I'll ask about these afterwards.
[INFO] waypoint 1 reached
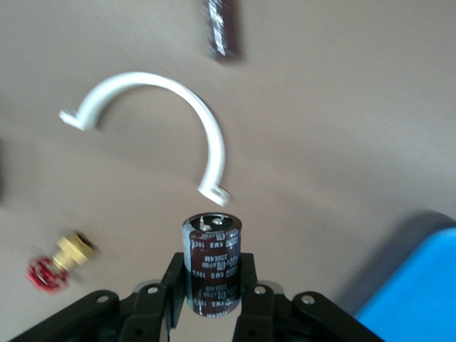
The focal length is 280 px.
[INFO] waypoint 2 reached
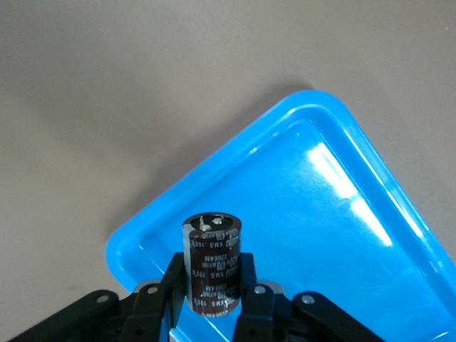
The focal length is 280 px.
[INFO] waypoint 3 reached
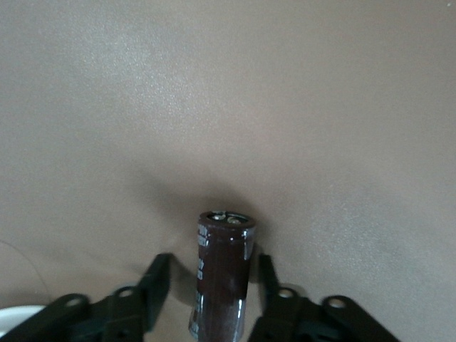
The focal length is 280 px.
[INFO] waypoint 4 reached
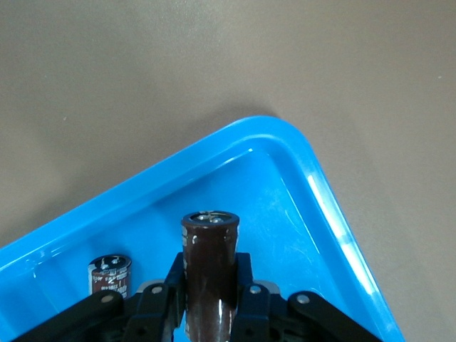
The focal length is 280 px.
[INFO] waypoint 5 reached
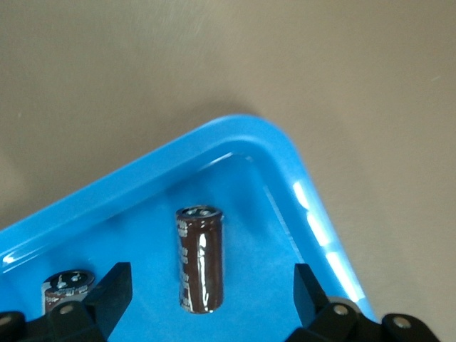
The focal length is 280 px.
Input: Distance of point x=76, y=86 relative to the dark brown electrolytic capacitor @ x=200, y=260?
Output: roughly 136 millimetres
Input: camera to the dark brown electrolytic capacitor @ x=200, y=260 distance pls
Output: roughly 164 millimetres
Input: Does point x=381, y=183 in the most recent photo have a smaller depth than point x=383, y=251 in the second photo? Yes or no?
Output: yes
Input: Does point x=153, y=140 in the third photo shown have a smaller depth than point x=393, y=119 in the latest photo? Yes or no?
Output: yes
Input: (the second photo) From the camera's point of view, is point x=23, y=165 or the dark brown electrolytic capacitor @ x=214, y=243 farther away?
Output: point x=23, y=165
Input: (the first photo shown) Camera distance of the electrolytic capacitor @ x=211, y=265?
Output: roughly 131 millimetres
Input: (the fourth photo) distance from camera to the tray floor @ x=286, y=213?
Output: roughly 209 millimetres
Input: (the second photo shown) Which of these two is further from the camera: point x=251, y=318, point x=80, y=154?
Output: point x=80, y=154
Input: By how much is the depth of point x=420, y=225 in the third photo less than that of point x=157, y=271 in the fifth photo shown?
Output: 36 millimetres
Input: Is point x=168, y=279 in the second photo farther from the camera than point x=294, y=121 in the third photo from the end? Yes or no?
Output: no
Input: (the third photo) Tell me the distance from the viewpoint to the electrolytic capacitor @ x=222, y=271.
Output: roughly 130 millimetres
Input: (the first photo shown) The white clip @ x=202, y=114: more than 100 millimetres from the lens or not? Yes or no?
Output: yes
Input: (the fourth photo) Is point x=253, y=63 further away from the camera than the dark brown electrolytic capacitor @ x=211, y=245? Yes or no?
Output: yes
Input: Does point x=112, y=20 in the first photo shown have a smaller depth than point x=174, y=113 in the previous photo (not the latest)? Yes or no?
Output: no
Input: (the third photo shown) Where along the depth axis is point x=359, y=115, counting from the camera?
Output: roughly 151 millimetres
